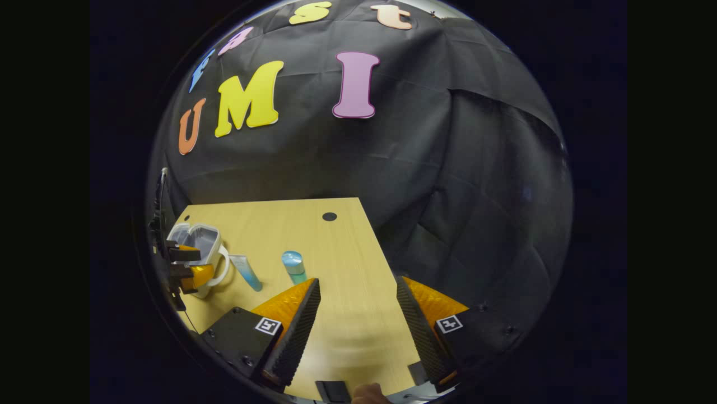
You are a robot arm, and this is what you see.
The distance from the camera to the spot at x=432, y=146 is 77.1cm.
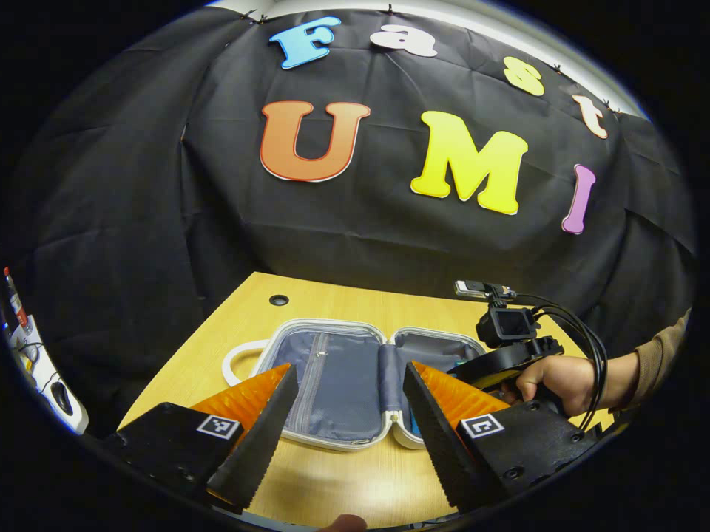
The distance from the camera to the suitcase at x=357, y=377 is 33.6cm.
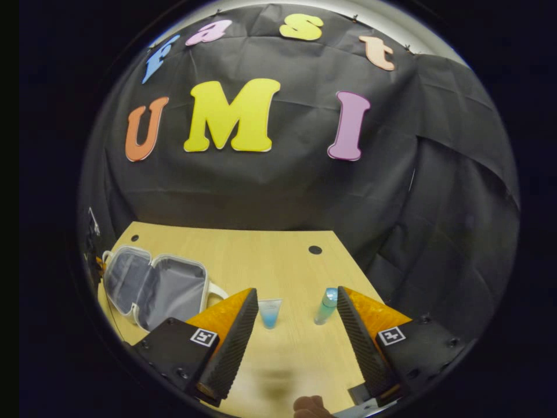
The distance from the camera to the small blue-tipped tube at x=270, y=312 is 35.2cm.
